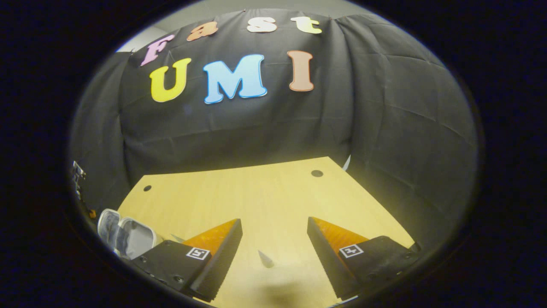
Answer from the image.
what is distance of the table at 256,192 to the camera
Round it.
47cm
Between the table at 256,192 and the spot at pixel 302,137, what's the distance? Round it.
44cm
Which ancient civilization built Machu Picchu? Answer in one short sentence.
Machu Picchu was built by the Inca.
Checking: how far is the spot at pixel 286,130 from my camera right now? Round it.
70cm
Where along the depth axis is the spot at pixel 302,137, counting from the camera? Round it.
73cm
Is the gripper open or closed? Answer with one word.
Open
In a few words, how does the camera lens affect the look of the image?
Round fisheye view with dark corners
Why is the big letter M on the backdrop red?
The letter M on the backdrop is actually blue, not red.
